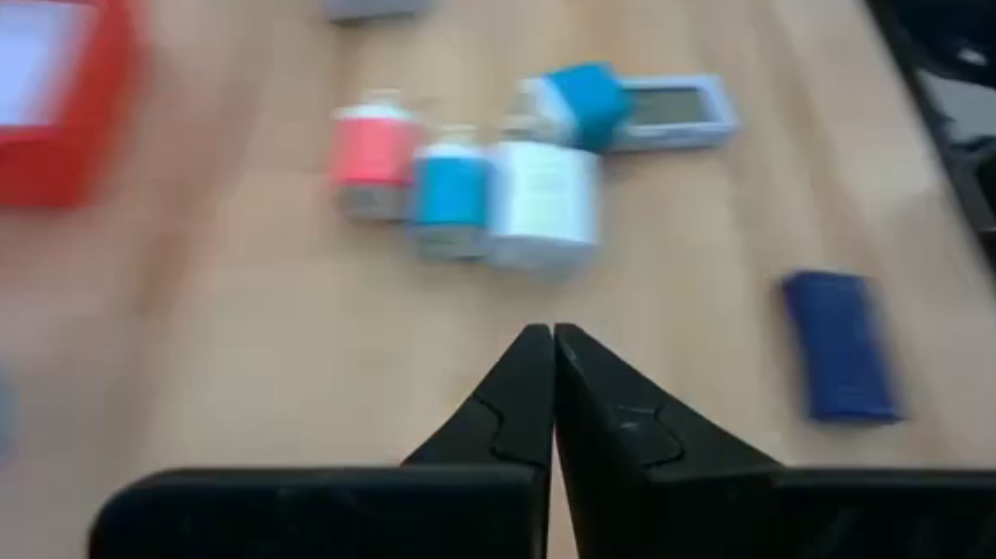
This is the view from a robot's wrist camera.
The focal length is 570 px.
How wide is the blue block at (825, 295), so I know how far to open the claw? Reply in plain English.

3.4cm, roughly.

If I drew a straight line from the blue block at (825, 295) to the red tray at (2, 164), how long would it be? Reply in plain English.

Roughly 30.8cm in a straight line.

How big is the blue block at (825, 295) along its longest side? Reply in plain English.

around 6.2cm

Okay, the blue block at (825, 295) versus the red tray: which one's closer to the camera? Reply in plain English.

That's the red tray.

